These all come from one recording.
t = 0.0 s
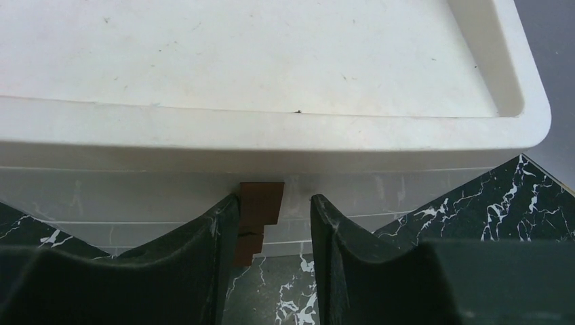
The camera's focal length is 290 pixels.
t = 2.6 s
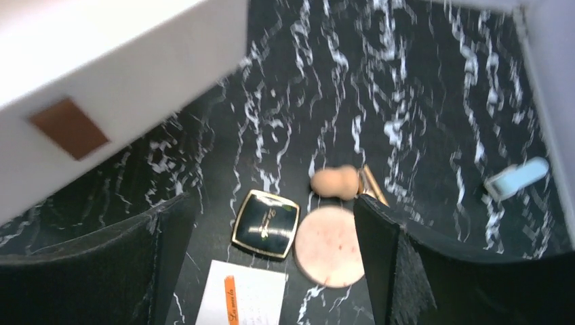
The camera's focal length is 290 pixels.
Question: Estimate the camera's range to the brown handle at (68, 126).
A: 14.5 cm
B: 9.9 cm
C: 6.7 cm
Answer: A

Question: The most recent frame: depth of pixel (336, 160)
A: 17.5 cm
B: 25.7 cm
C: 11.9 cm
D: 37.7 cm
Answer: D

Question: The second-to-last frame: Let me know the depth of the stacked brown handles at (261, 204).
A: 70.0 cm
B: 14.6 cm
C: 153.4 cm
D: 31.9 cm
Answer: B

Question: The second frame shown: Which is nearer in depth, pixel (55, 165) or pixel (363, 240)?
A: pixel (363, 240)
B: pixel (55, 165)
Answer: A

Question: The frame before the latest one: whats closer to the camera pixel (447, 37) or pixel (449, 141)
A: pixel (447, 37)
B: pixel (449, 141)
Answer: B

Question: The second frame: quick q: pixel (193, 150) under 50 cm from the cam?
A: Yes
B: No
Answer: A

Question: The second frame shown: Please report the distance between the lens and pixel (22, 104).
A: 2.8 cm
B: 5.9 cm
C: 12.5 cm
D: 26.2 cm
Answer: C

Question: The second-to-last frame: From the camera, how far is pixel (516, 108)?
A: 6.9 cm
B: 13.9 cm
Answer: B

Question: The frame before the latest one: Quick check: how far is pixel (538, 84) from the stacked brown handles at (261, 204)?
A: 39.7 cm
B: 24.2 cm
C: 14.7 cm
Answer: C

